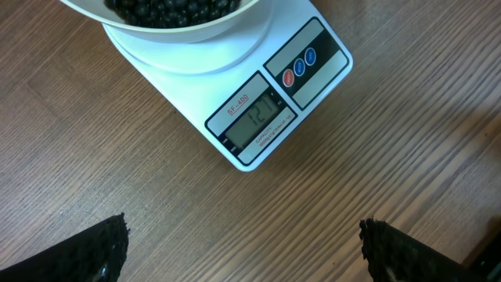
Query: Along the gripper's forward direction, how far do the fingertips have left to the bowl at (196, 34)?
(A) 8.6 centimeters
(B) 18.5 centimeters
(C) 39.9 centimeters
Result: (A)
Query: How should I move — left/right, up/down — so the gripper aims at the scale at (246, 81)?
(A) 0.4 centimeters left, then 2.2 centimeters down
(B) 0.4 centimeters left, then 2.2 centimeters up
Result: (B)
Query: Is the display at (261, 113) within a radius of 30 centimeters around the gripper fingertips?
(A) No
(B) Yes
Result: (B)
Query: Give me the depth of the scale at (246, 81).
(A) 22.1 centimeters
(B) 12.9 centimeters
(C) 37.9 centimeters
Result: (A)
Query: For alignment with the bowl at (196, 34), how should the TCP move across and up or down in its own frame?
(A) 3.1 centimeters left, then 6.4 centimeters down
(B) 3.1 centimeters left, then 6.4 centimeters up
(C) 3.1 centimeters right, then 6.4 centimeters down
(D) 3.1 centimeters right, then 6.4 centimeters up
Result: (B)
